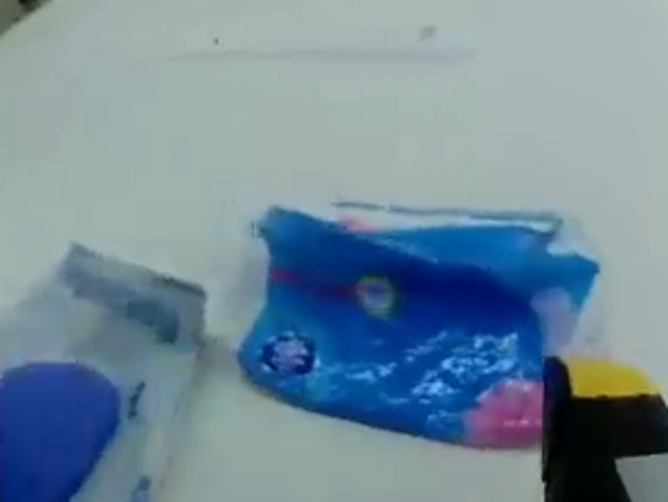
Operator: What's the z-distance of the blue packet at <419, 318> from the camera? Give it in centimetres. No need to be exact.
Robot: 18 cm.
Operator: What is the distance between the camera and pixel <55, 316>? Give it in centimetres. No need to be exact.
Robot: 21 cm.
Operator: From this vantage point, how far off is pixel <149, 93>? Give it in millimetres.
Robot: 358 mm.
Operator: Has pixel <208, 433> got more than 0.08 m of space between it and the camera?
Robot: Yes.
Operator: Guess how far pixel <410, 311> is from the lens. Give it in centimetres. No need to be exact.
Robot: 18 cm.
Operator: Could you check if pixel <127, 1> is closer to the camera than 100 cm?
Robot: Yes.
